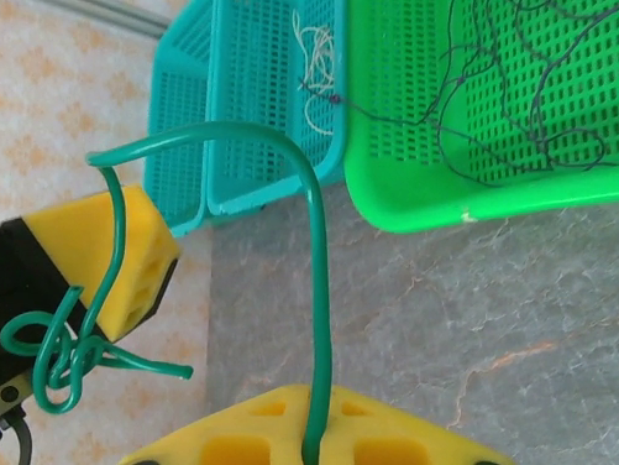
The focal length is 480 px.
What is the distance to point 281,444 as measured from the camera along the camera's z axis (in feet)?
0.23

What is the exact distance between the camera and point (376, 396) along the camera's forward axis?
0.46 meters

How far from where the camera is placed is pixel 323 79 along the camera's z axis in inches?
22.78

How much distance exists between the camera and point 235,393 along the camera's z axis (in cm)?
68.7

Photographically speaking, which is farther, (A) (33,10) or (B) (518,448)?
(A) (33,10)

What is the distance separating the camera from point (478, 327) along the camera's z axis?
37.8 centimetres

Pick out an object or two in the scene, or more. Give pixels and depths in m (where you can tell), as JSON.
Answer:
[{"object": "green cable", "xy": [318, 280]}, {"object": "green basket", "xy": [409, 199], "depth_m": 0.363}, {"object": "teal basket", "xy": [255, 95], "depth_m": 0.608}]

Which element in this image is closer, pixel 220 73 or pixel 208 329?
pixel 220 73

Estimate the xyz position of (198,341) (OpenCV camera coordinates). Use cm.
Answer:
(-18.8, 18.4, 82.0)

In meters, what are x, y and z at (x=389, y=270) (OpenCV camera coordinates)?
(0.077, 0.036, 0.464)

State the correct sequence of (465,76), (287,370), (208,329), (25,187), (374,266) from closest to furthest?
(465,76) < (374,266) < (287,370) < (25,187) < (208,329)

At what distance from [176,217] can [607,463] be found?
26.40 inches

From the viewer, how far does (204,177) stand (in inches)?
22.97

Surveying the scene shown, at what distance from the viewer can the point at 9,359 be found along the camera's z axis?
0.18 meters

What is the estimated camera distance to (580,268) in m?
0.32

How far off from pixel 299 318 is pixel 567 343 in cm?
31.7

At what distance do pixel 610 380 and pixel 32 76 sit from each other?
0.81m

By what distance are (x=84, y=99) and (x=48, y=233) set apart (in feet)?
2.22
